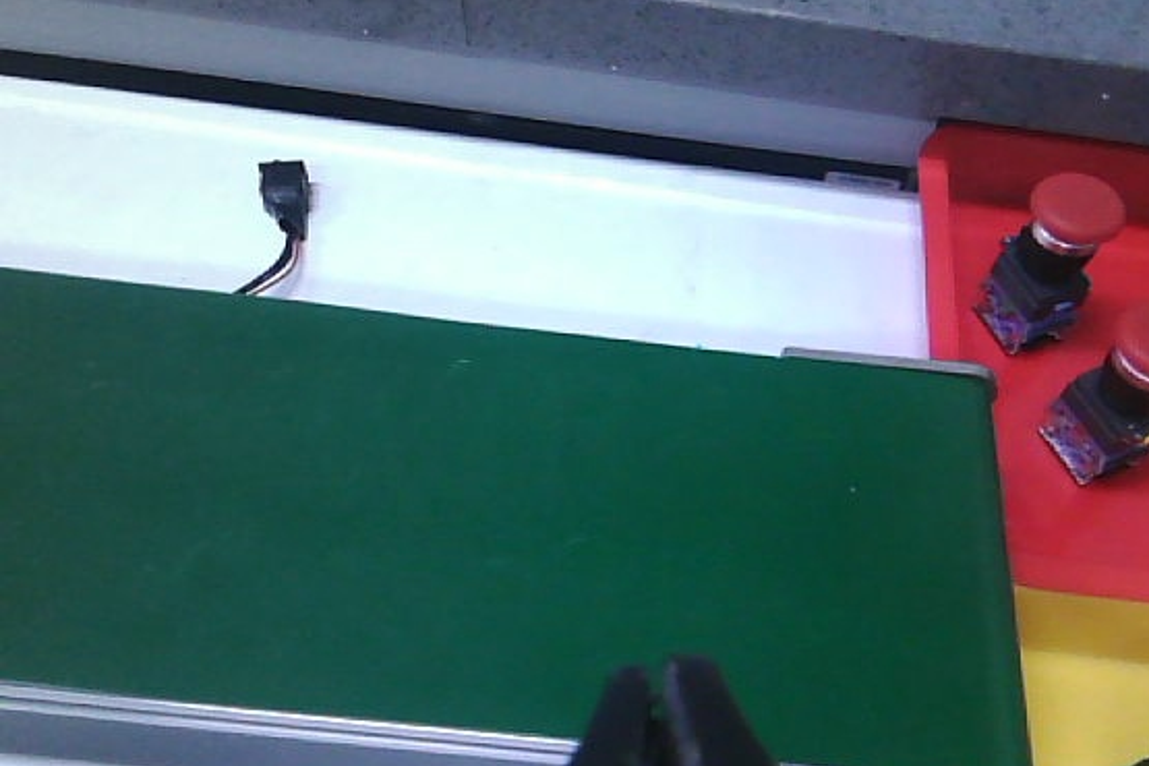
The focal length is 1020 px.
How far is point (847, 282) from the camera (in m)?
0.485
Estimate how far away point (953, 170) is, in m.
0.499
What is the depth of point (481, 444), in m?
0.341
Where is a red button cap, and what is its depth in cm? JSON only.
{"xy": [1079, 208], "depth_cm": 40.7}
